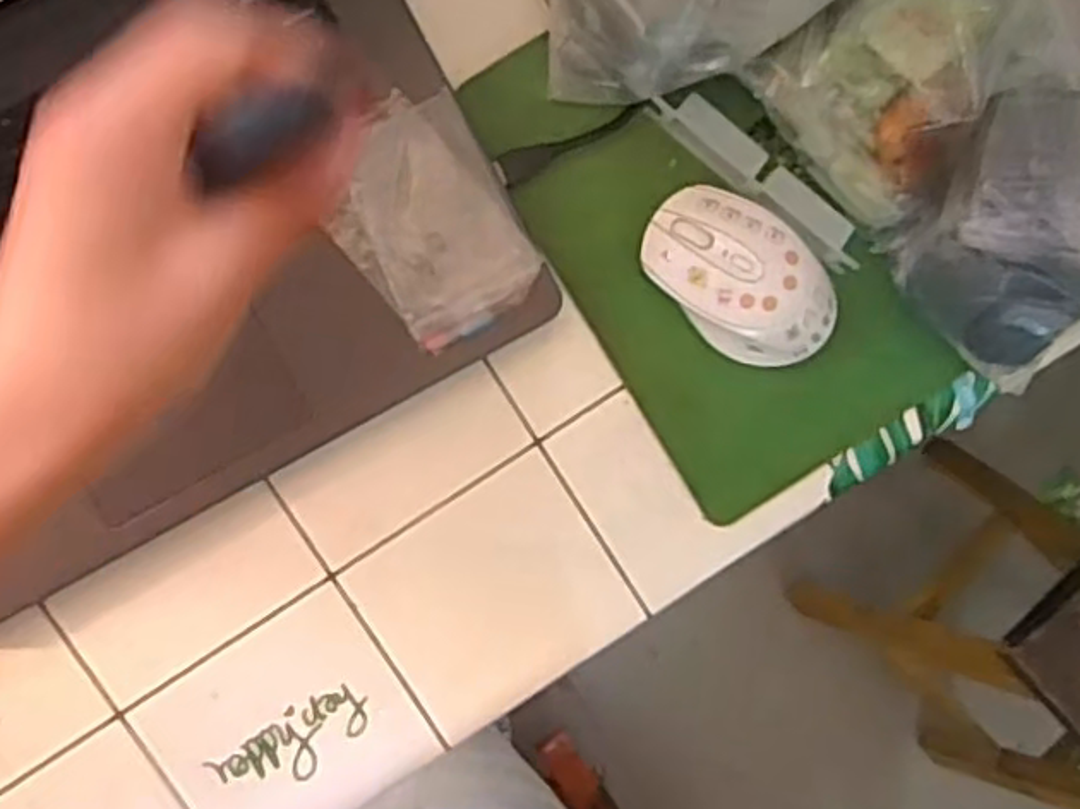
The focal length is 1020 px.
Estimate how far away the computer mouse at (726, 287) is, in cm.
49.5
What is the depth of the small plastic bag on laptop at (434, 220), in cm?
47.7
